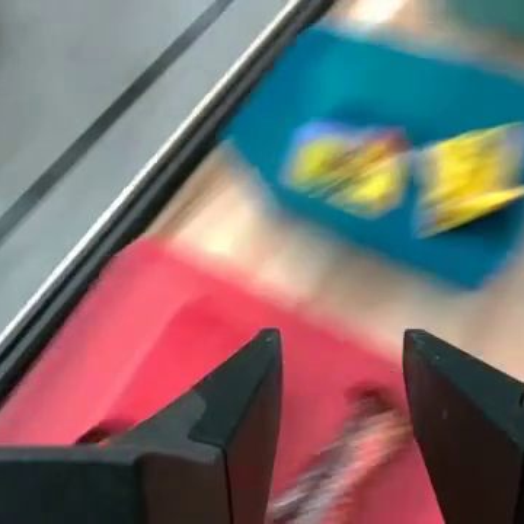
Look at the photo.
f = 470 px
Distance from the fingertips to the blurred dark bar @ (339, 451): 14.5 centimetres.
